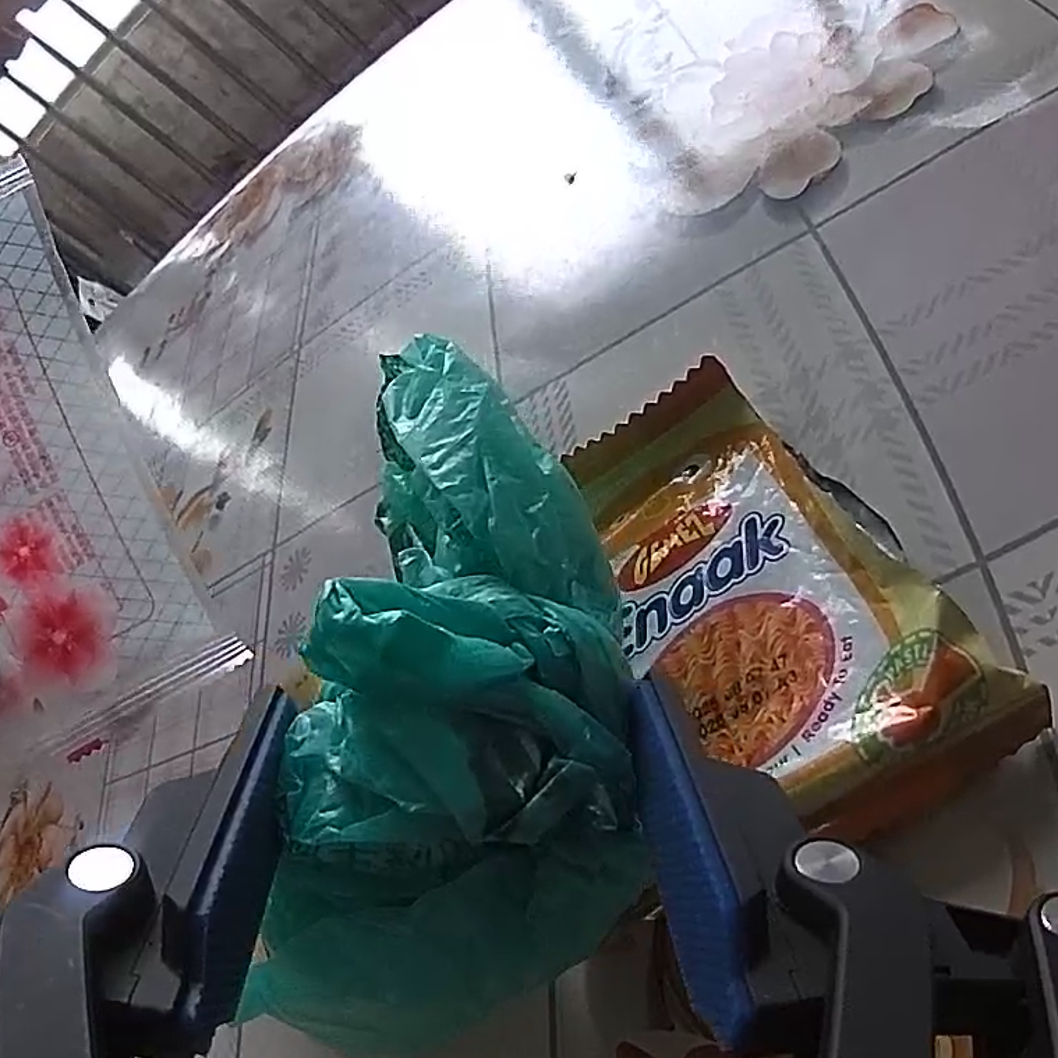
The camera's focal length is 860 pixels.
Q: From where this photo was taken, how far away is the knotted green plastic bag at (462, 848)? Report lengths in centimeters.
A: 10.5
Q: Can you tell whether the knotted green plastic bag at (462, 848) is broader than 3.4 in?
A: no
